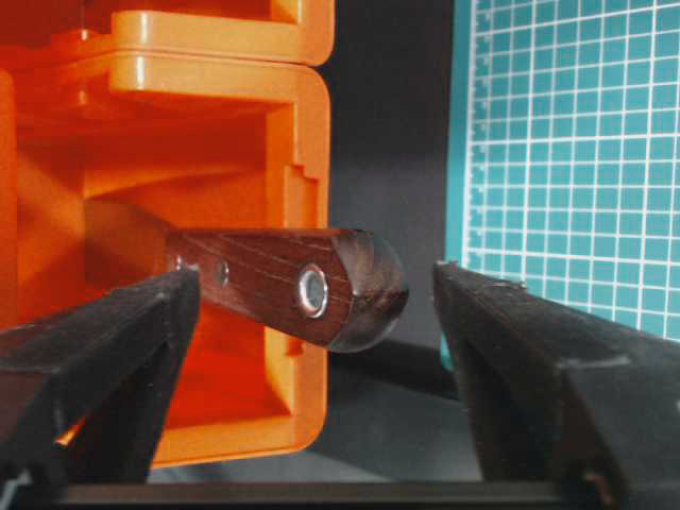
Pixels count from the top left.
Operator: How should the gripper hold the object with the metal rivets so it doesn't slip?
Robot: Squeeze it firmly across its sides
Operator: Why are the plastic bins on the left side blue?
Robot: They aren't blue; they're orange.
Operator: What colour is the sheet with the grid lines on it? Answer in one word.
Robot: Teal
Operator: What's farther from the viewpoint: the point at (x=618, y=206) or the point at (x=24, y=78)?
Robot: the point at (x=618, y=206)
